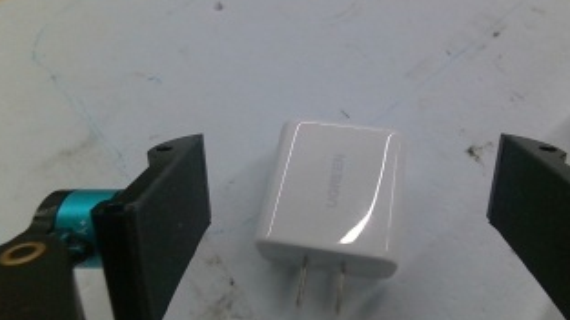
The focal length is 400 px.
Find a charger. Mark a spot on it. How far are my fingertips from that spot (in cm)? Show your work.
Where the fingertips would meet: pixel (351, 176), depth ≈ 11.2 cm
Charger: pixel (330, 213), depth ≈ 12.4 cm
Forward = object depth - fingertip depth = 12.4 - 11.2 = 1.2 cm
Right of the fingertips ≈ -0.5 cm
Down from the fingertips ≈ 1.2 cm
Total distance = sqrt(forward^2 + right^2 + down^2) = sqrt(1.2^2 + (-0.5)^2 + 1.2^2) = 1.8 cm
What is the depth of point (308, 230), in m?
0.121
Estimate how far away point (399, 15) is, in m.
0.208
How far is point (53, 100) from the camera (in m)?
0.186
